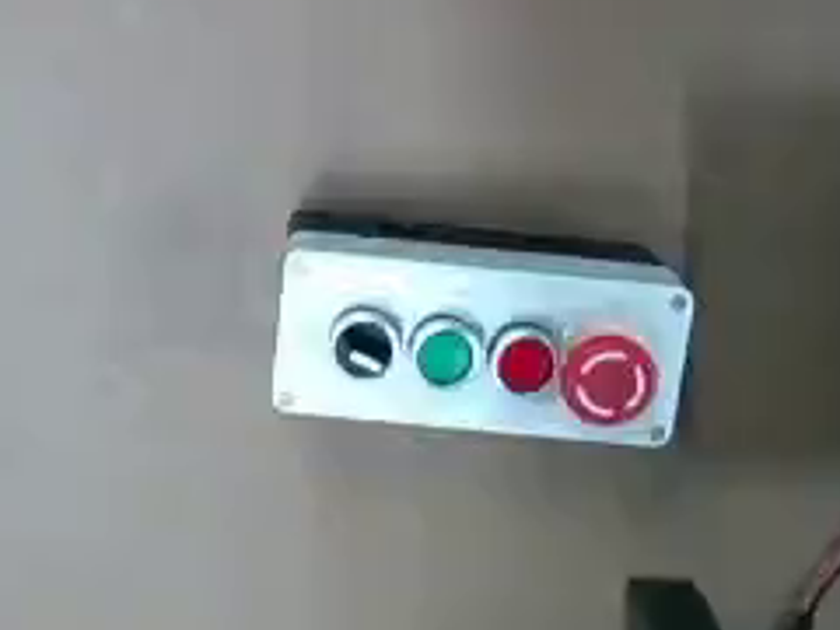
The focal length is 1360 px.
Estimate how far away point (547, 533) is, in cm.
65.4
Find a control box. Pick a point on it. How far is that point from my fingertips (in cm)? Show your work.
Where the fingertips would meet: pixel (234, 600), depth: about 15.6 cm
Control box: pixel (484, 337), depth: about 55.9 cm
Ahead = object depth - fingertip depth = 55.9 - 15.6 = 40.3 cm
Right of the fingertips: about 8.1 cm
Down from the fingertips: about 2.3 cm
Total distance = sqrt(ahead^2 + right^2 + down^2) = sqrt(40.3^2 + 8.1^2 + 2.3^2) = 41.2 cm
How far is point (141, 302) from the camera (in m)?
0.63
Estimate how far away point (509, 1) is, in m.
0.60
